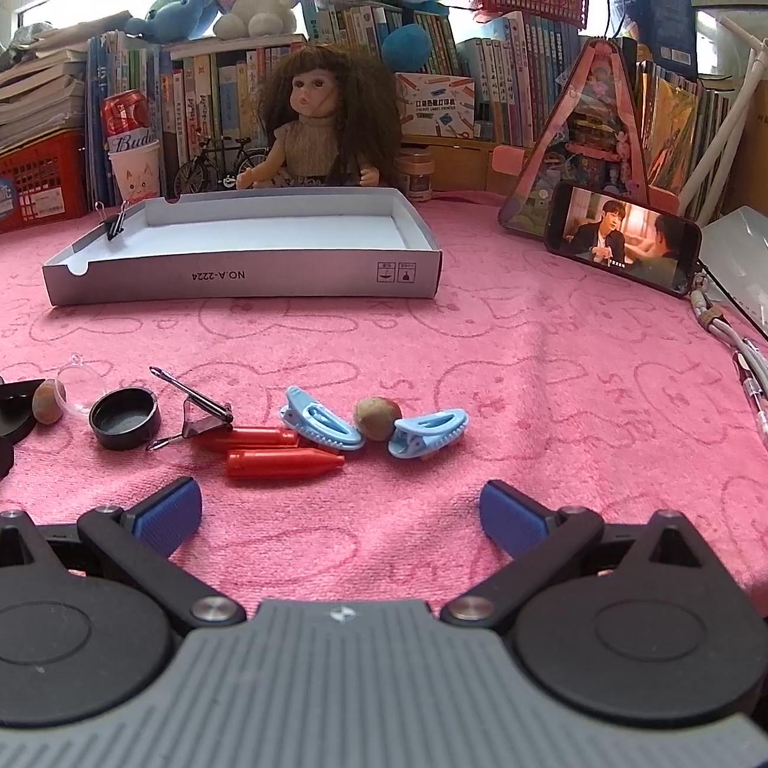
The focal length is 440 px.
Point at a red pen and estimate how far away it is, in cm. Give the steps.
Pixel: (285, 462)
Endpoints: (226, 464), (343, 462)
Apparent size = √((343 − 226)² + (464 − 462)²) = 117 px
Actual size ≈ 4.6 cm
Depth = focal length × actual size ÷ apparent size = 440 × 4.6 ÷ 117 = 17.3 cm
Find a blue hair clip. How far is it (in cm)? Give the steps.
Pixel: (315, 422)
Endpoints: (287, 402), (353, 450)
Apparent size = √((353 − 287)² + (450 − 402)²) = 82 px
Actual size ≈ 3.4 cm
Depth = focal length × actual size ÷ apparent size = 440 × 3.4 ÷ 82 = 18.2 cm
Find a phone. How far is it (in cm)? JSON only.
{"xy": [640, 244], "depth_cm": 35.7}
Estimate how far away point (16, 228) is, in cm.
58.4
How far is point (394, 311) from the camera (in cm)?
28.7
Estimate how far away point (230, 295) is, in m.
0.30
